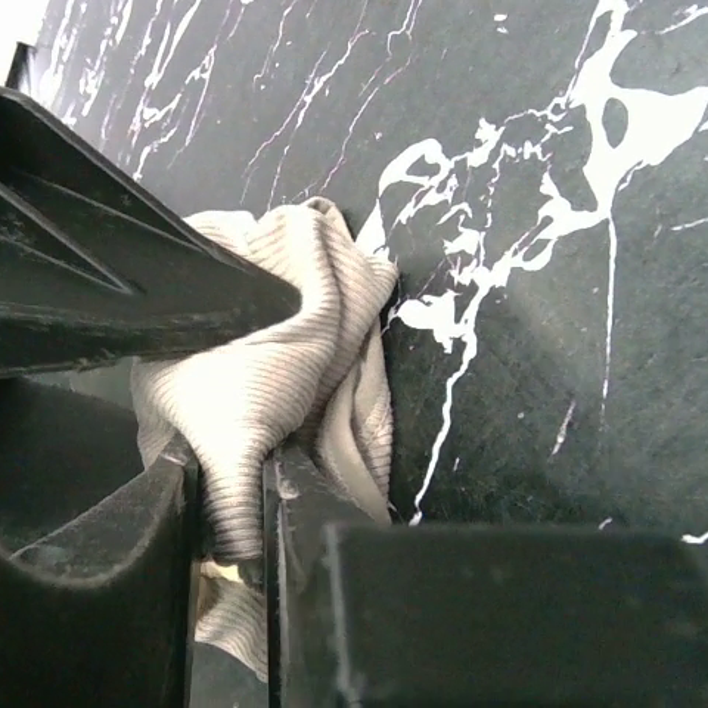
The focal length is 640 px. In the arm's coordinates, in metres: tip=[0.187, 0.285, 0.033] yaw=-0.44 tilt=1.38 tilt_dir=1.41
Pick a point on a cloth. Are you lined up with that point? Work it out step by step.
Cloth: at (292, 382)
Where the gripper would land if it went straight down: (236, 436)
Offset right in the image ≈ 0.024 m
Offset up in the image ≈ 0.006 m
Image right, in the arm's axes = (cos(yaw), sin(yaw)) = (cos(-0.44), sin(-0.44)) = (0.905, -0.426)
Image up, in the arm's axes = (-sin(yaw), cos(yaw)) = (0.426, 0.905)
Move = offset right * image right + offset up * image up = 0.024 * (0.905, -0.426) + 0.006 * (0.426, 0.905) = (0.024, -0.005) m
Target = tip + move = (0.187, 0.285) + (0.024, -0.005) = (0.211, 0.280) m
Length of the move = sqrt(0.024^2 + (-0.005)^2) = 0.025 m
Lined up (within 0.02 m)? 0.025 >= 0.02, so no
